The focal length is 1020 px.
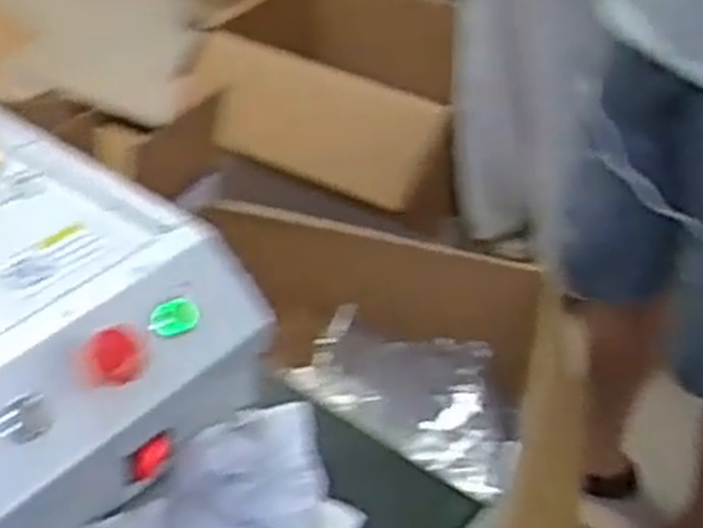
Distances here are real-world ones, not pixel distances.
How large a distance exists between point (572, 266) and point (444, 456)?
56.9 cm

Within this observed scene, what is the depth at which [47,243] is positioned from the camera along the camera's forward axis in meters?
0.567

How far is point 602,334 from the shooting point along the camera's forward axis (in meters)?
1.541

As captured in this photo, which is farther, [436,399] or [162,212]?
[436,399]

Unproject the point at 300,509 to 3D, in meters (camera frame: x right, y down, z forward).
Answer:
(-0.030, 0.140, 0.583)

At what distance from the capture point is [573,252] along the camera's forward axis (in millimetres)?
1513

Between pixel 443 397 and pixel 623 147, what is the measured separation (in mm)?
359

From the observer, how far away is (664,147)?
1.126m

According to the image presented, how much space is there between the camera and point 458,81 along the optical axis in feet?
7.057

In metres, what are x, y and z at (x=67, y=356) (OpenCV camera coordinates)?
(-0.143, 0.047, 0.501)

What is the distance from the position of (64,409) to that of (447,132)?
171.3 cm

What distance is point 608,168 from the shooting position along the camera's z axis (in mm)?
1184

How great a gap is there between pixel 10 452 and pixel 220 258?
6.40 inches

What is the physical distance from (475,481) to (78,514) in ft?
1.911

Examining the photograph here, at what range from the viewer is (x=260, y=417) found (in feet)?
2.052

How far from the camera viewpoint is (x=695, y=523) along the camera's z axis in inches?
59.15

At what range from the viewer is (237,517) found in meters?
0.583

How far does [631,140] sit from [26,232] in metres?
0.794

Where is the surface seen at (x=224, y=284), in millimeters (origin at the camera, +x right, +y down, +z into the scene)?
(-72, 12, 565)
